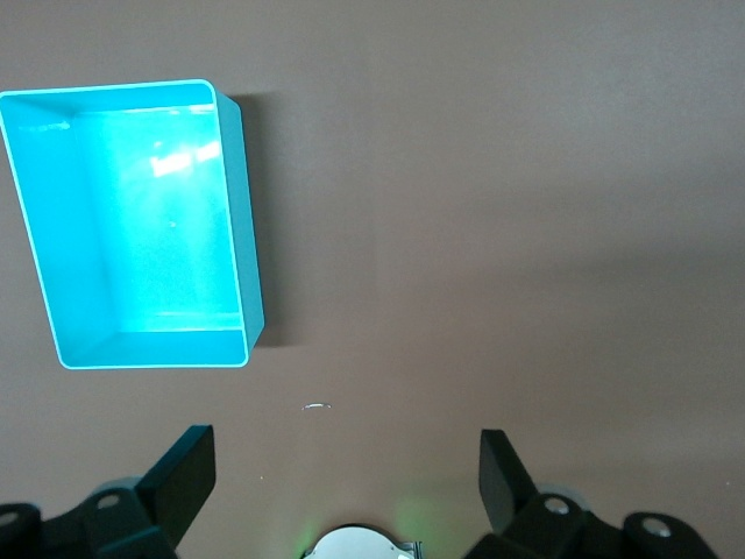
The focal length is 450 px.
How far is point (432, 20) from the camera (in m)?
0.521
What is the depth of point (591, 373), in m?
0.625
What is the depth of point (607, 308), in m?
0.600
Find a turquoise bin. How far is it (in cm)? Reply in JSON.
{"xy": [130, 174], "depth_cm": 58.7}
